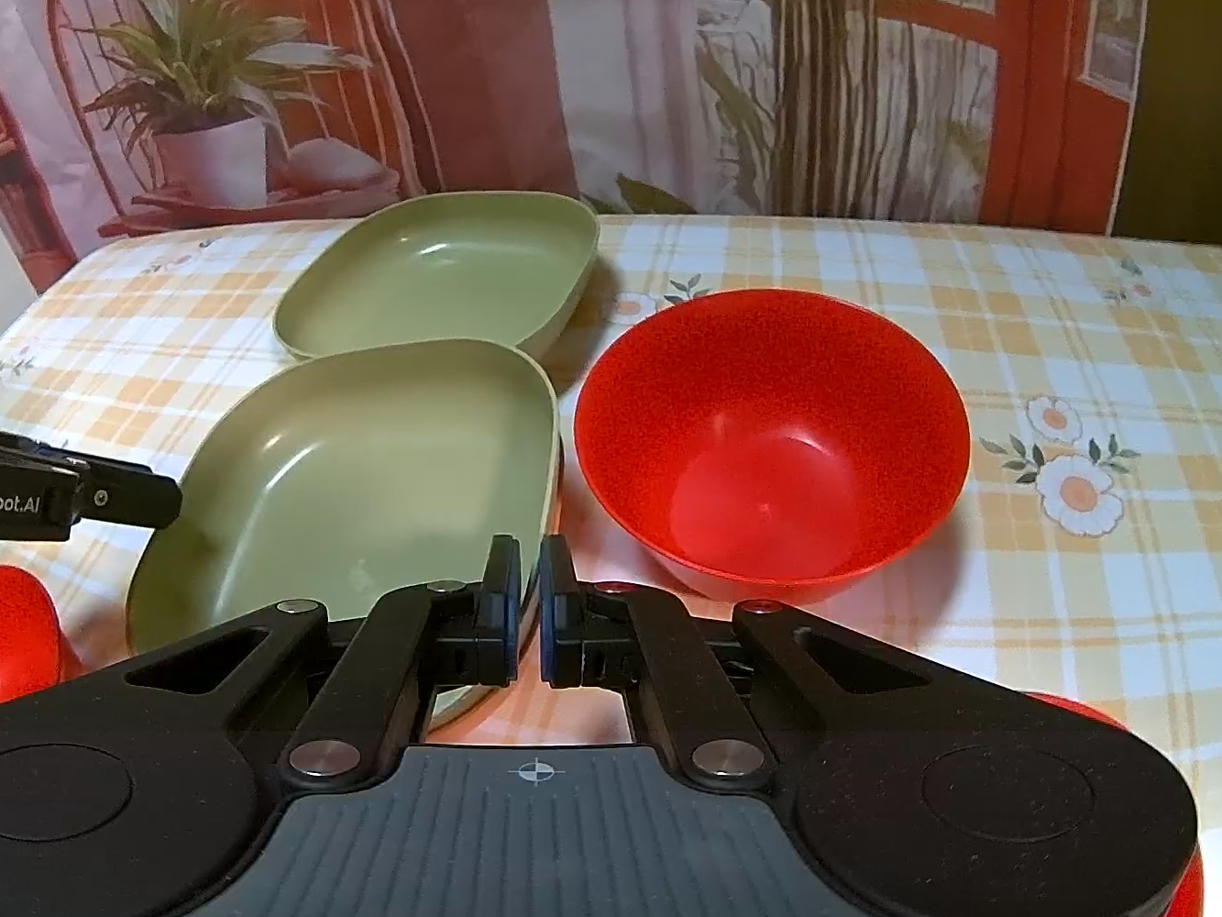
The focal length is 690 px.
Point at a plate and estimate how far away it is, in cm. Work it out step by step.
Pixel: (496, 266)
Opposite edges: (300, 275), (587, 274)
Apparent size = √((587 − 300)² + (275 − 274)²) = 287 px
Actual size ≈ 15.2 cm
Depth = focal length × actual size ÷ apparent size = 690 × 15.2 ÷ 287 = 36.5 cm
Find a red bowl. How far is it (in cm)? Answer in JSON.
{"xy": [776, 440], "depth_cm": 23.8}
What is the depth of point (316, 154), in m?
0.528
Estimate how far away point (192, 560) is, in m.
0.203
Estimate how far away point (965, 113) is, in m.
0.339
